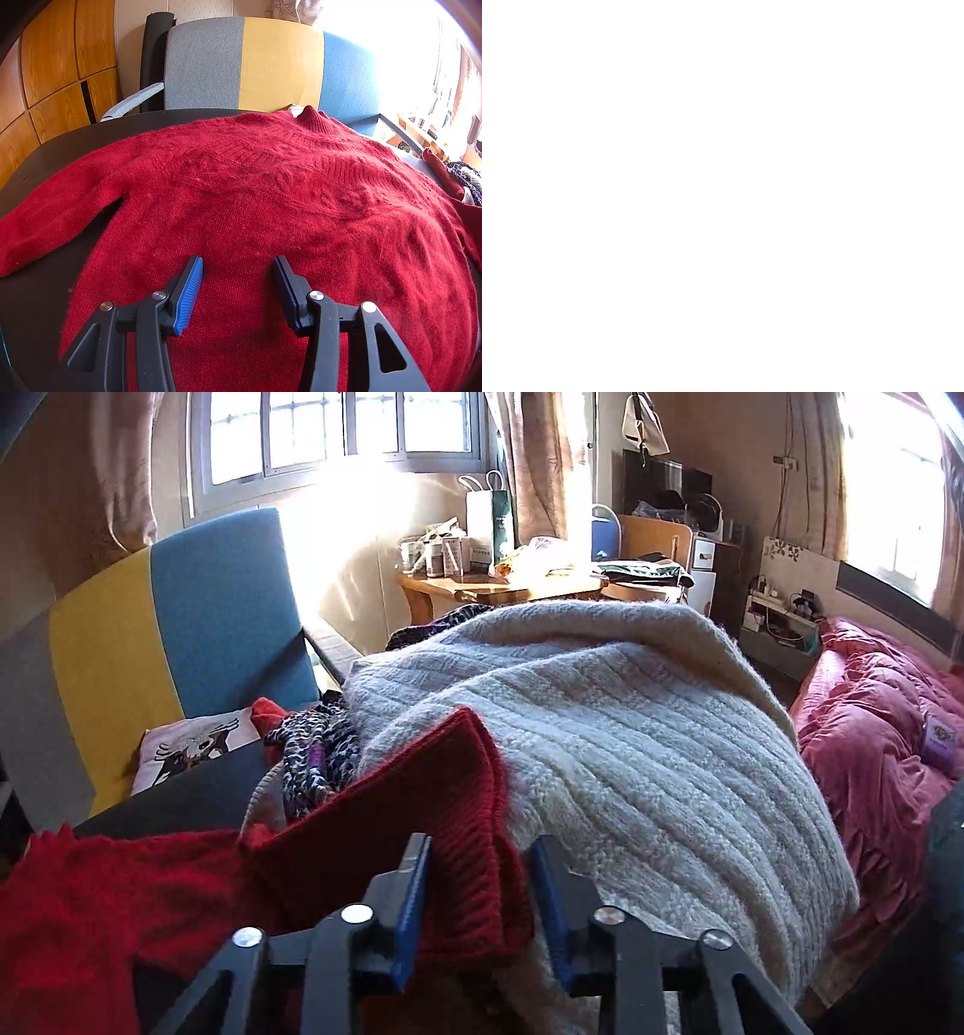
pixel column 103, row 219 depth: 150 millimeters
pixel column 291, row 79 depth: 669 millimeters
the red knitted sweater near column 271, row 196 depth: 153 millimeters
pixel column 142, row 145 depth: 210 millimeters
